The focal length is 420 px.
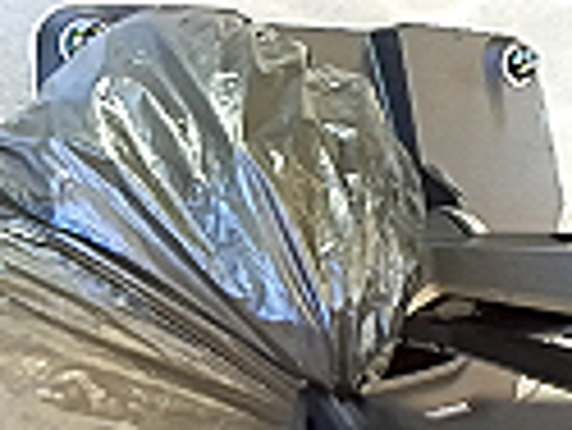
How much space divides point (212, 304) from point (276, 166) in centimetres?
5.1

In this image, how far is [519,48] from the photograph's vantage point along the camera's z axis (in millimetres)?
574

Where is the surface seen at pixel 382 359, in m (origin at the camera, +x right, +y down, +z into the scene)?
(0.034, 0.052, 0.153)

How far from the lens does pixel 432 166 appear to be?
52.9 cm

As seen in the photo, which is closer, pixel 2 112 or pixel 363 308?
pixel 363 308

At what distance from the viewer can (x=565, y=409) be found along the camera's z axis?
0.102 meters

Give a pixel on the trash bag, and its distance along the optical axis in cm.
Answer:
[189, 208], 13.7 cm

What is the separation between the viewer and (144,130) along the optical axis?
0.474ft

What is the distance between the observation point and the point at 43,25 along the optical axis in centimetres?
39.6

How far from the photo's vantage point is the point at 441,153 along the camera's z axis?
540 mm

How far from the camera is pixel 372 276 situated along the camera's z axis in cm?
18.1

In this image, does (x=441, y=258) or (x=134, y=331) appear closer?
(x=134, y=331)

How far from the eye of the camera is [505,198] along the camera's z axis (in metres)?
0.570

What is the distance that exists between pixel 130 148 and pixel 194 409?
0.292ft

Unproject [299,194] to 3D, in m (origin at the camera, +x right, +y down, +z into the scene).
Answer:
(0.004, -0.007, 0.143)

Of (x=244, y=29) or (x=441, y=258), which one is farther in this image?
(x=441, y=258)

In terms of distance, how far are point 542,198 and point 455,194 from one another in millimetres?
150

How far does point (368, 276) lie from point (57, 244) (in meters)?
0.120
